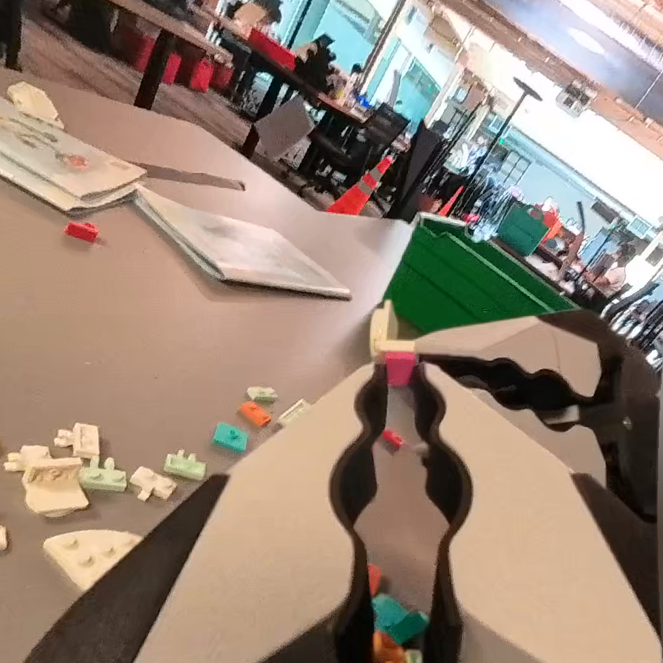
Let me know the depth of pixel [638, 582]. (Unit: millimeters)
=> 66 millimeters
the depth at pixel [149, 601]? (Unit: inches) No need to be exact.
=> 3 inches
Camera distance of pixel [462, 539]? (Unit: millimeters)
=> 76 millimeters
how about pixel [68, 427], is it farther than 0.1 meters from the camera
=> yes
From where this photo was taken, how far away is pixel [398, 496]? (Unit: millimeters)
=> 307 millimeters
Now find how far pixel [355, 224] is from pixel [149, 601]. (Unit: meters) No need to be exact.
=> 0.88 meters
